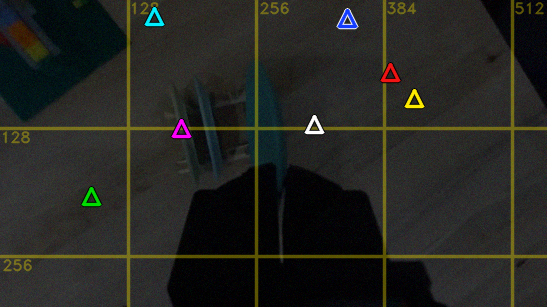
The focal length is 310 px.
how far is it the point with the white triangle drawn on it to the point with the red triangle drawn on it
4.8 inches
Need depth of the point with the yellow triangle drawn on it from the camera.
16.5 inches
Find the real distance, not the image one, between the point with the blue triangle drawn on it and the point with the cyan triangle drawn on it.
9.7 inches
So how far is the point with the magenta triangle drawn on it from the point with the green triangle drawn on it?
7.7 inches
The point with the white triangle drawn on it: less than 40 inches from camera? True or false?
true
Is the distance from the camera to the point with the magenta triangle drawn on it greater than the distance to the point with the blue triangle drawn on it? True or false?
false
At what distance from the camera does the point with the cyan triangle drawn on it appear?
15.3 inches
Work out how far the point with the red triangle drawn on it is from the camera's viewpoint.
16.4 inches
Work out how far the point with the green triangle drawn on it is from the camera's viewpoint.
15.2 inches
